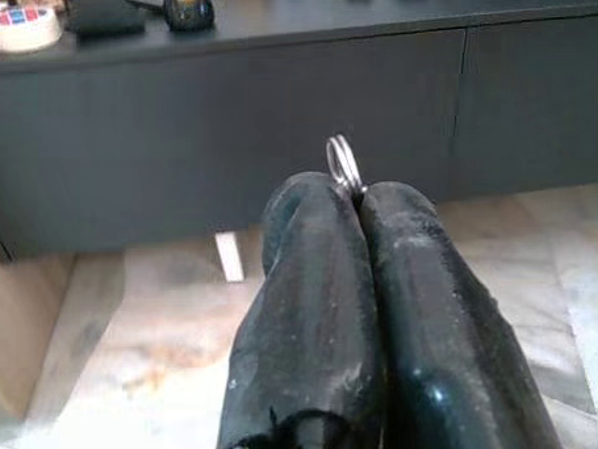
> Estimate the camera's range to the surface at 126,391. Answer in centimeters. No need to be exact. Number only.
96
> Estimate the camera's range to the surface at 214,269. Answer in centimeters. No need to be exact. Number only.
118
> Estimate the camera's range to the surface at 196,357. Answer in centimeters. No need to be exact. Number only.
100
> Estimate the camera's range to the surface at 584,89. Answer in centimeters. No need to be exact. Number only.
83
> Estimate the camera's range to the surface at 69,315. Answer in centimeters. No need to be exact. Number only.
111
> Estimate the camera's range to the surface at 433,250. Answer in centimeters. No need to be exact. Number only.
7
